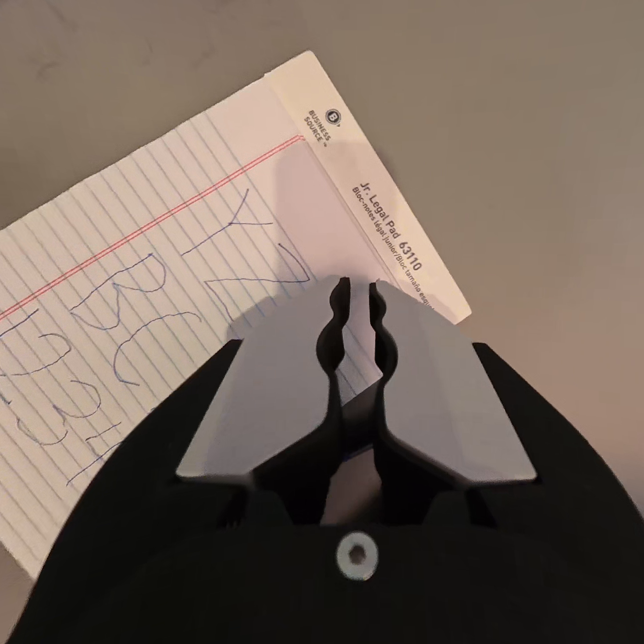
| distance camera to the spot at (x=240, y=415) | 7.6 cm |
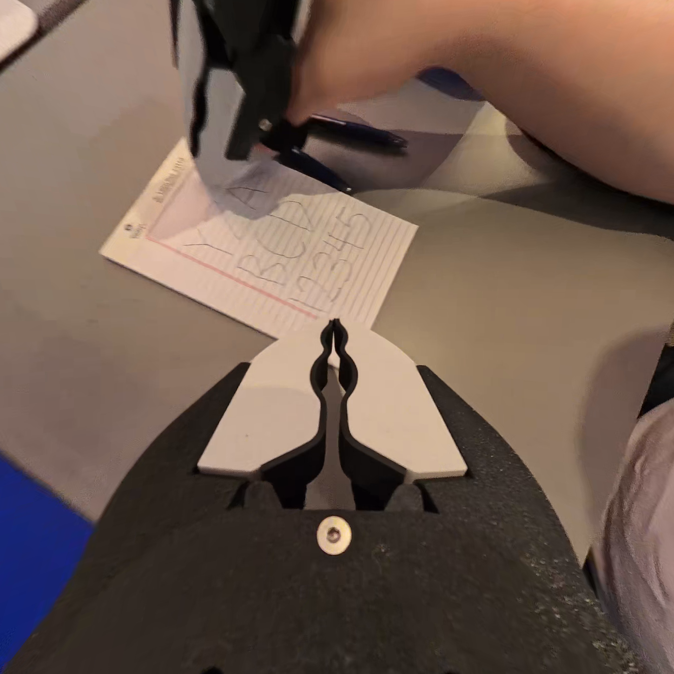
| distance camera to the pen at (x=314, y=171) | 22.7 cm |
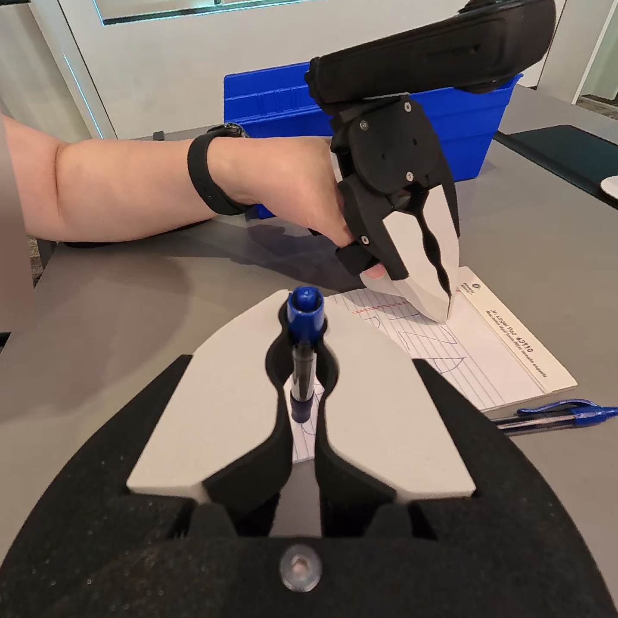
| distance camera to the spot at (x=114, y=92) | 235.9 cm |
